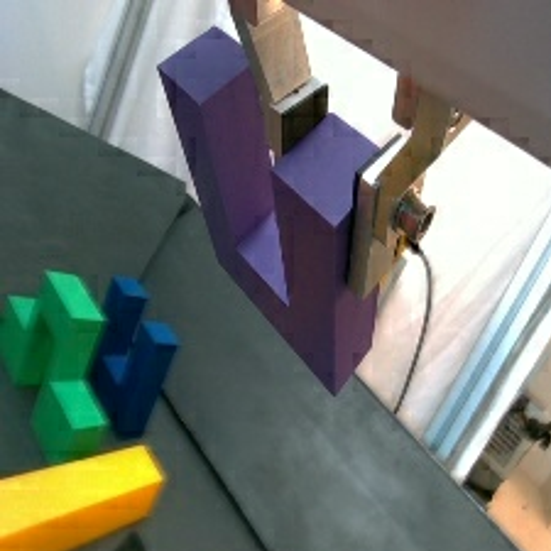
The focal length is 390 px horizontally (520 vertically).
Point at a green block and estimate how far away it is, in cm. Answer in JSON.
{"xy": [69, 422], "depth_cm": 33.4}
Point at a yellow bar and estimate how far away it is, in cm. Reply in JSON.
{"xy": [50, 513], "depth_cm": 27.6}
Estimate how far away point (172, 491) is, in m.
0.410
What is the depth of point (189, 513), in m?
0.404
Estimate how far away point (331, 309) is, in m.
0.146
